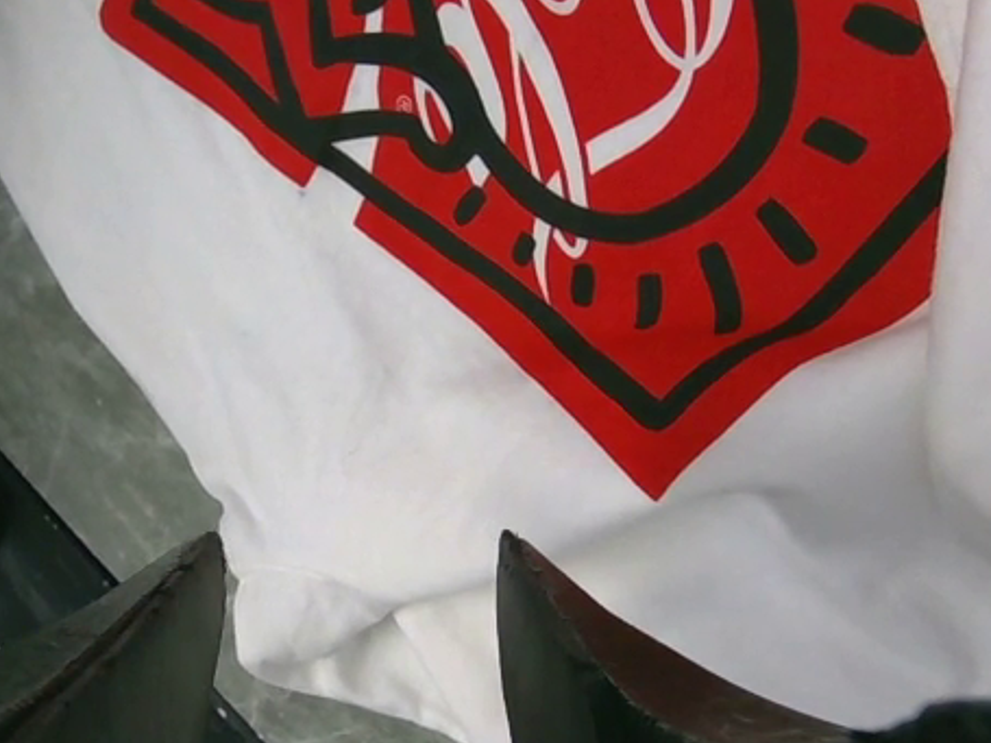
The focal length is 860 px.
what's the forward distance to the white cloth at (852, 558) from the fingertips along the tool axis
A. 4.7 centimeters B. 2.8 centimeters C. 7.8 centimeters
B
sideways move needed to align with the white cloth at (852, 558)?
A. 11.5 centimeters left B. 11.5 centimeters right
B
